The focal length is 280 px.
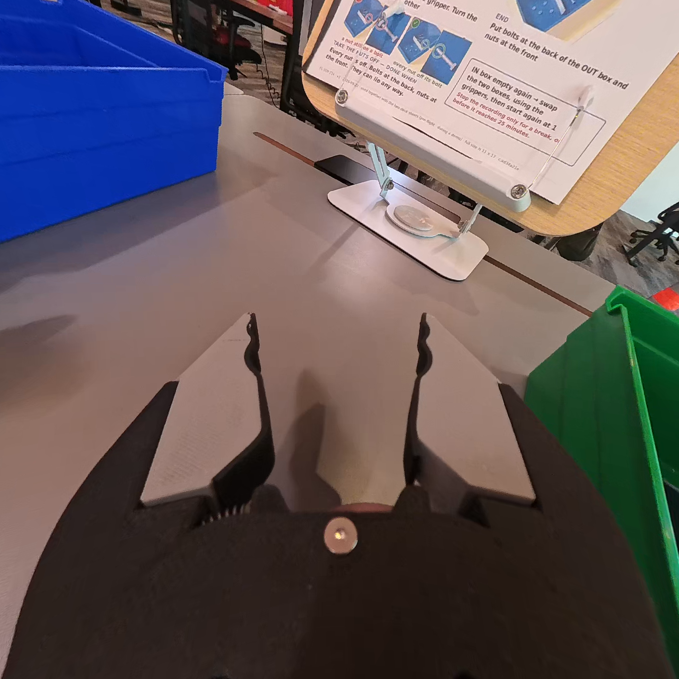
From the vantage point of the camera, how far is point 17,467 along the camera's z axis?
13.4cm

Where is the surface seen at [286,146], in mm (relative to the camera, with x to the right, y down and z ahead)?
(-91, -333, 491)

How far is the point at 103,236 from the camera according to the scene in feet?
0.790

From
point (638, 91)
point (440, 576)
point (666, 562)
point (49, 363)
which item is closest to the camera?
point (440, 576)

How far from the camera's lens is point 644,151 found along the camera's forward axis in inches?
9.08

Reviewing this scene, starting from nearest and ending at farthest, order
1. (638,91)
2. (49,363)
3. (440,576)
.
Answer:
(440,576) → (49,363) → (638,91)

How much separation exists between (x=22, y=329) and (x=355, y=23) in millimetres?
384

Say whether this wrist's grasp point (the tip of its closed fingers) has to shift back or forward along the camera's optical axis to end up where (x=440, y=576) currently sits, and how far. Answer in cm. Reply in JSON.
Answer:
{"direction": "back", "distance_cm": 10.8}

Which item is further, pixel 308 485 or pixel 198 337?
pixel 198 337

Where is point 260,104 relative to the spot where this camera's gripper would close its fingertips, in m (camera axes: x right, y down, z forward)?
(-0.165, -0.475, 0.441)

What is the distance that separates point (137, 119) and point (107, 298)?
163 millimetres

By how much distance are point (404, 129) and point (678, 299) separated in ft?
5.965

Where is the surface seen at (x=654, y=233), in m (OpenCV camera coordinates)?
(3.655, -1.228, 3.302)

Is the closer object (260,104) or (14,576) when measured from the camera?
(14,576)

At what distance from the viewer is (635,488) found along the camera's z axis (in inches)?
4.25

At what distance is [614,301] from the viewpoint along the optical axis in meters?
0.217

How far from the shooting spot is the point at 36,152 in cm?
19.5

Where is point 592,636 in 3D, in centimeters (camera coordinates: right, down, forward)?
(3.5, 4.1, 4.0)

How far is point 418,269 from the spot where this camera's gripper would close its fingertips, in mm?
233

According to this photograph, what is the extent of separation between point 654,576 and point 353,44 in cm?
42.1

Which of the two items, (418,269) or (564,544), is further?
(418,269)

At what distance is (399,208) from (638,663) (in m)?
0.454

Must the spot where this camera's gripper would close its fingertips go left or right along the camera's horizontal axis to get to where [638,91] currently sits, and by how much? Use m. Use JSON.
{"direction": "right", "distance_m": 0.237}

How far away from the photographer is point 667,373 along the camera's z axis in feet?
0.743

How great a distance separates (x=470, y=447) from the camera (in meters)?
0.069

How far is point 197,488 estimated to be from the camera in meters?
0.060

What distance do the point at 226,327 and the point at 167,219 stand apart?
0.150 metres
